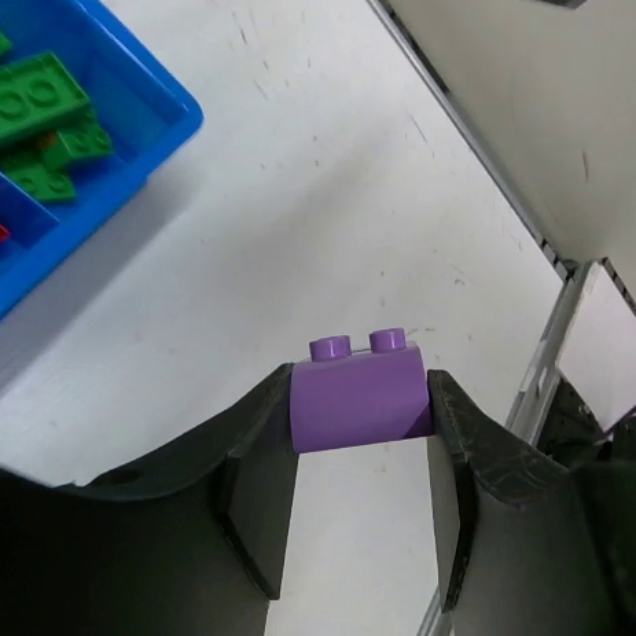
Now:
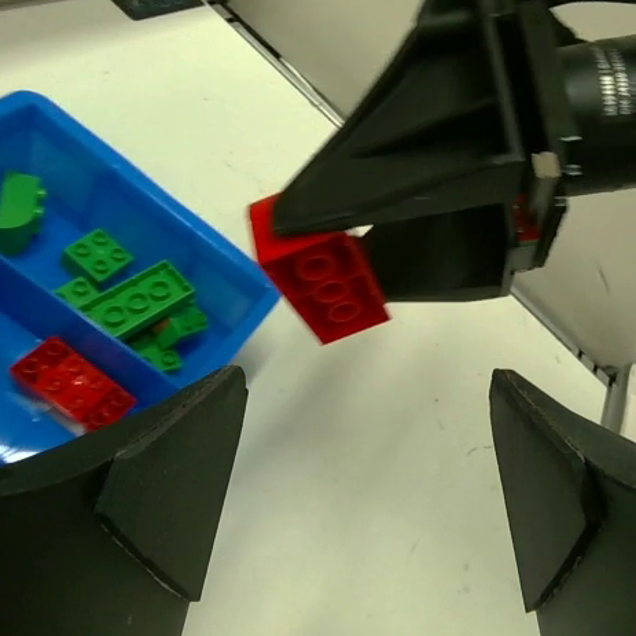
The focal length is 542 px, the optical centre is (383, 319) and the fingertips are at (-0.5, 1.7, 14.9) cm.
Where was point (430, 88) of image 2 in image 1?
out of view
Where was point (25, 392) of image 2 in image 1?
out of view
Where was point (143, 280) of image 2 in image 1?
[20, 76]
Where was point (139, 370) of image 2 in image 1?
[10, 194]
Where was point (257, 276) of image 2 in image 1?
[172, 93]
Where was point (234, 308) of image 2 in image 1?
[146, 132]
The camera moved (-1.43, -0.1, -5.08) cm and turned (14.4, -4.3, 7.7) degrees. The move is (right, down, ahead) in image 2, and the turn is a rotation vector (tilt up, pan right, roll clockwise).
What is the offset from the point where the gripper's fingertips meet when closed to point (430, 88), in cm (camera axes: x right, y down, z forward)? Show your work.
Match in image 1: out of view, so can't triangulate
Depth by eye: about 17.6 cm
Right of the camera = (x - centre x) * depth / focal length = (430 - 383) * 17.6 / 542 = 1.5 cm
Down from the camera = (y - centre y) * depth / focal length = (88 - 319) * 17.6 / 542 = -7.5 cm
From the fingertips = (right, down, depth) - fingertips = (1.5, -7.5, 17.6) - (-0.5, 1.7, 14.9) = (2.0, -9.2, 2.7) cm
Between the fingers? no
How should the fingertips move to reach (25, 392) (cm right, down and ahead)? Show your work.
Match in image 1: out of view, so can't triangulate
Depth by eye: about 31.3 cm
Right of the camera: about -21.0 cm
Down from the camera: about 4.2 cm
From the fingertips = (right, down, depth) - fingertips = (-21.0, 4.2, 31.3) - (-0.5, 1.7, 14.9) = (-20.5, 2.5, 16.4) cm
Between the fingers? no
